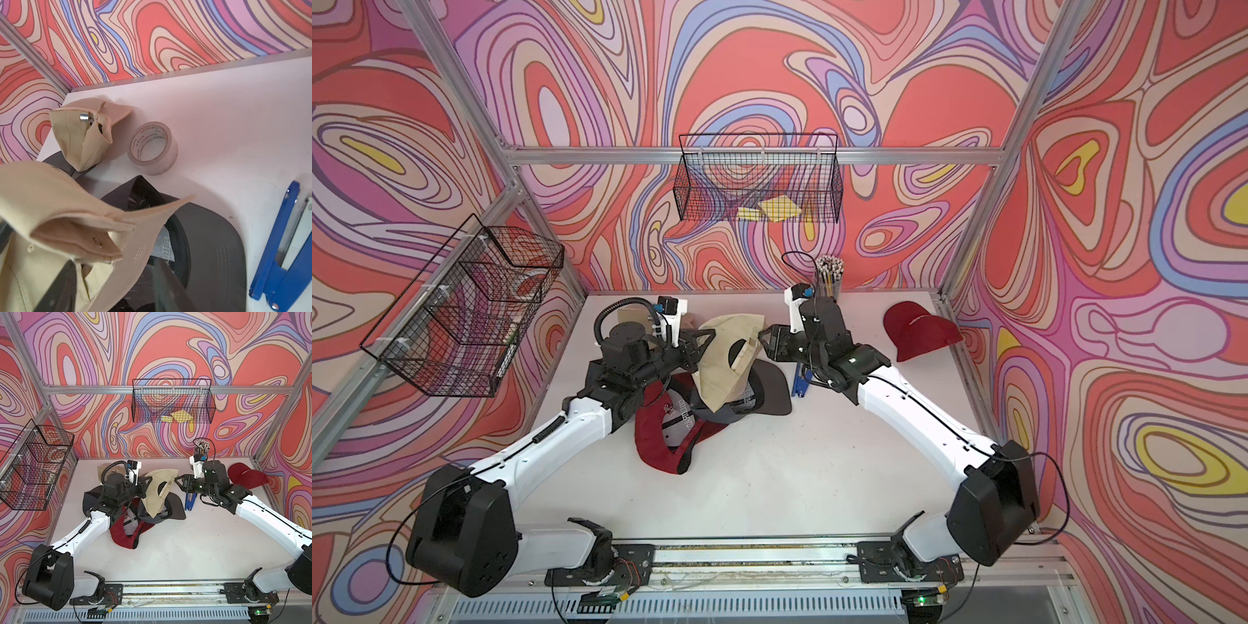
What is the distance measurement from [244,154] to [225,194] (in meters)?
0.077

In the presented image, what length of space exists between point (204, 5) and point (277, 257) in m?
0.421

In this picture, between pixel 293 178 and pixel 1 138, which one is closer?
pixel 293 178

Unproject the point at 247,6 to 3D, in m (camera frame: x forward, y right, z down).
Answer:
(0.400, 0.162, -0.255)

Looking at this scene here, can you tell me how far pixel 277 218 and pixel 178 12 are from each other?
401 mm

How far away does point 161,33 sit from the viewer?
0.470 meters

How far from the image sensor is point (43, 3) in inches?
17.97

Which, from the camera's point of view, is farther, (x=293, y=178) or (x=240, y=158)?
(x=240, y=158)

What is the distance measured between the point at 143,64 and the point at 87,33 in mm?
175

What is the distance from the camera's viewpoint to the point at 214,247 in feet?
0.988

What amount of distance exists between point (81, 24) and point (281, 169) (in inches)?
21.37

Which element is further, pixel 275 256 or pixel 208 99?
pixel 208 99

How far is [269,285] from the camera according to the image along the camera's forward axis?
266mm

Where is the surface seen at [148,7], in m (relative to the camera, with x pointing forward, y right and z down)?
(0.426, -0.019, -0.300)

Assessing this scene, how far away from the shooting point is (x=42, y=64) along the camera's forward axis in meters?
0.628

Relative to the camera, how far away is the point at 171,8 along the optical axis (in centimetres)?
41.9

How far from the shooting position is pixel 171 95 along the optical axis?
498mm

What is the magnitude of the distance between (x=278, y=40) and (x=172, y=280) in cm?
49.8

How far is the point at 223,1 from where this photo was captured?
0.398 metres

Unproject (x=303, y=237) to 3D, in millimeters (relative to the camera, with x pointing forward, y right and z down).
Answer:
(278, 178, 95)

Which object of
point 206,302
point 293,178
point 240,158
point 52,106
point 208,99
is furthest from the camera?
point 52,106

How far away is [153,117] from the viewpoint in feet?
1.610

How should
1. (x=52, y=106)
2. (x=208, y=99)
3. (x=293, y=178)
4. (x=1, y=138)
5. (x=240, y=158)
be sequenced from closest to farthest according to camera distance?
(x=293, y=178) → (x=240, y=158) → (x=208, y=99) → (x=1, y=138) → (x=52, y=106)
